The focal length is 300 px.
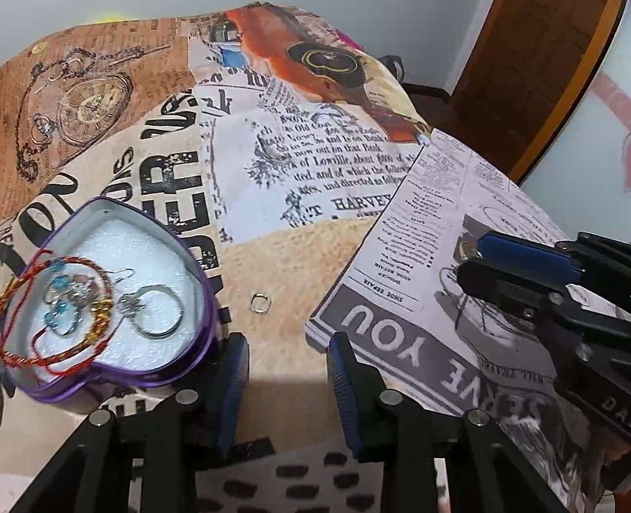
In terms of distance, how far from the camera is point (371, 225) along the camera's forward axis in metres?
0.182

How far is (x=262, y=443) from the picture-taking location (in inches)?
3.88

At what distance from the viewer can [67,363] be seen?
76mm

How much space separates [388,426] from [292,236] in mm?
116

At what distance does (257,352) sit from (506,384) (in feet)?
0.429

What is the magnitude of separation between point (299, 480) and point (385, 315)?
8.8 cm

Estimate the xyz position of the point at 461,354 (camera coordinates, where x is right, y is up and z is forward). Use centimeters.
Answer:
(7.7, -5.0, 13.5)

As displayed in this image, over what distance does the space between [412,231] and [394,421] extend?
0.134m

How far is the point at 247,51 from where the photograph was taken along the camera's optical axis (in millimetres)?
444

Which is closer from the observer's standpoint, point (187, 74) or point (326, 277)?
point (326, 277)

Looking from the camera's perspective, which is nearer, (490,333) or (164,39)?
(490,333)

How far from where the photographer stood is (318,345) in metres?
0.133

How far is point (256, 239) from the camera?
0.163 meters

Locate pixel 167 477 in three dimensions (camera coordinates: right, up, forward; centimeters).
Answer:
(-3.1, -4.7, 4.4)

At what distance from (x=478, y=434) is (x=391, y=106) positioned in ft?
1.793

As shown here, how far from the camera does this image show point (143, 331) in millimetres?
95

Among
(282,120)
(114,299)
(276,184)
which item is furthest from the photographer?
(282,120)

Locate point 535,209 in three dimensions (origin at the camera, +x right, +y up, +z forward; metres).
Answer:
(0.215, 0.047, 0.227)

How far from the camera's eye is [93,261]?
11.0cm

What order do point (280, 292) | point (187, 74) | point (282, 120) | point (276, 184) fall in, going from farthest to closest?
point (187, 74) → point (282, 120) → point (276, 184) → point (280, 292)

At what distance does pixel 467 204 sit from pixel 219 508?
0.245 metres

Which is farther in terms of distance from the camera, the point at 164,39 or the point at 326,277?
the point at 164,39

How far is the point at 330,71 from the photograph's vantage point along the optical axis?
47.8cm
